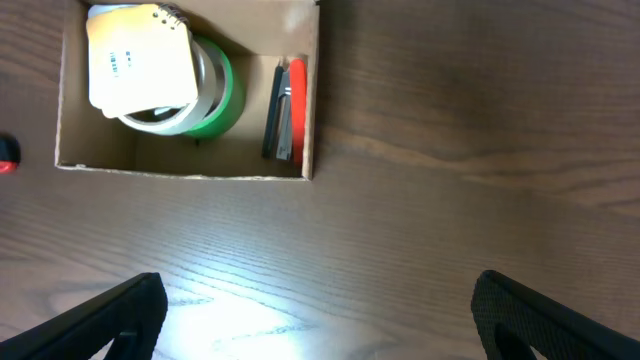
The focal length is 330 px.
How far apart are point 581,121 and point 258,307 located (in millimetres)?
390

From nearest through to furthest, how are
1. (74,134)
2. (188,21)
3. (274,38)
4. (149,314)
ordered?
(149,314) → (74,134) → (188,21) → (274,38)

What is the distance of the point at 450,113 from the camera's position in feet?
1.111

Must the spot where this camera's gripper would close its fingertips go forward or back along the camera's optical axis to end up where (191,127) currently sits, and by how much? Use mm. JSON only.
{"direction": "forward", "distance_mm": 187}

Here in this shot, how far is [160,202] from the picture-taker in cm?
33.9

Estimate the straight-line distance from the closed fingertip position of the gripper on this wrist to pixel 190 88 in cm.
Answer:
21.2

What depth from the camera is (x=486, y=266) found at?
334 millimetres

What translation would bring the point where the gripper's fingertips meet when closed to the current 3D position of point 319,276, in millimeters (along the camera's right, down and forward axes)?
(3, 66, 241)

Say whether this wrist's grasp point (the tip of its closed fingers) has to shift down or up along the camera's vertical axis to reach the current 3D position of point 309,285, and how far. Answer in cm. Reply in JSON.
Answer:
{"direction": "down", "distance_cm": 7.6}

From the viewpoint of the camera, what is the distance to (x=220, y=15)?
26.7 cm

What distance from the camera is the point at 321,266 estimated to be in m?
0.336

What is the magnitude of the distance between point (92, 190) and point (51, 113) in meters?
0.094

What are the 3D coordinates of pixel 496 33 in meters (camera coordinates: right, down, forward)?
(0.190, -0.154, 0.341)

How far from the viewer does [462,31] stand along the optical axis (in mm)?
341

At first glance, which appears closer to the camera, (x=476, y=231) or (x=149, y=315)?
(x=149, y=315)

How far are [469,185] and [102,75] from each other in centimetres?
34.7

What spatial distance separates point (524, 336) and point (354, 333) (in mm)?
292

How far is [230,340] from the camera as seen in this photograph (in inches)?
13.19

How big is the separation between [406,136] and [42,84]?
0.391 metres

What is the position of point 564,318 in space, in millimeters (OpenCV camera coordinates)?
(50, 28, 65)

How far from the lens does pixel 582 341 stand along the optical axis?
58 millimetres

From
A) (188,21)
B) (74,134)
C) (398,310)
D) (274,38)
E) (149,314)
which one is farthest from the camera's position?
(398,310)

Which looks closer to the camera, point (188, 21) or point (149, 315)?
point (149, 315)

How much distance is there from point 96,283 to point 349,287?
0.870 feet

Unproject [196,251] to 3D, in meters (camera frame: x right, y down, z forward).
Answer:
(-0.126, 0.076, 0.338)

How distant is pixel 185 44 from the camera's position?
24.9 cm

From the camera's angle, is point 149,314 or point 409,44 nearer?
point 149,314
